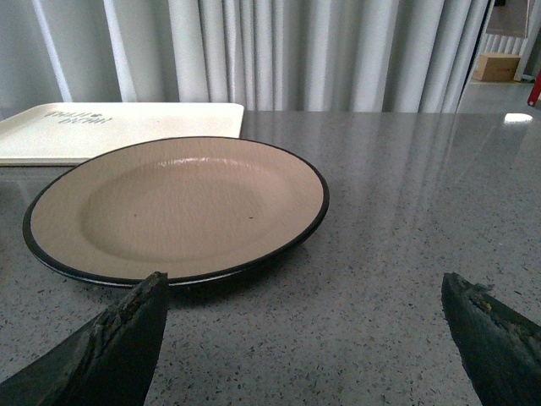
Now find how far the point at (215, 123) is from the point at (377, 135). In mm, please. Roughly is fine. 272 millimetres
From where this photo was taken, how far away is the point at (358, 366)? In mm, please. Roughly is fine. 186 millimetres
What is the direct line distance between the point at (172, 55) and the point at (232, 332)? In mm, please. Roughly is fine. 582 millimetres
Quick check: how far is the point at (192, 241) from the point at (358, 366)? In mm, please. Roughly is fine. 141 millimetres
